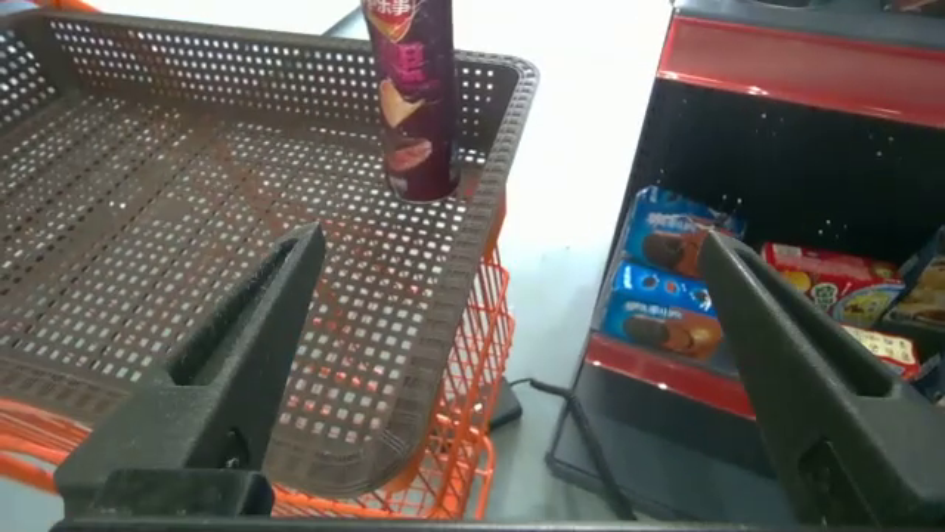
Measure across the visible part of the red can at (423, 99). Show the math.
Physical size ≈ 5.2 cm
Opposite edges: (380, 102), (455, 97)
Size in the image = √((455 - 380)² + (102 - 97)²) = 75 px
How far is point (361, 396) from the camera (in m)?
0.297
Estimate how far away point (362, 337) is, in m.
0.324
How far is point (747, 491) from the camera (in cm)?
89.7
